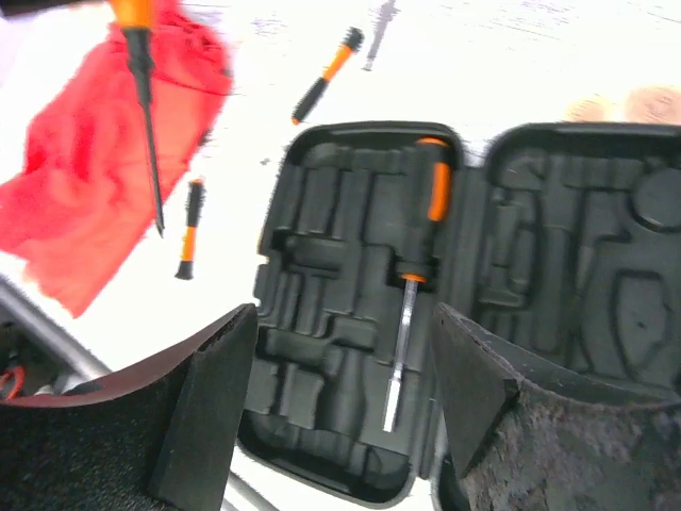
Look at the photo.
Operator: Measured directly from the gripper's fingertips, is the screwdriver at (427, 210) at most 200mm away?
A: Yes B: No
Robot: A
Operator: From the camera's view, to reach the screwdriver at (427, 210), which way must the black tool case at (557, 250) travel horizontally?
A: left B: right
Robot: A
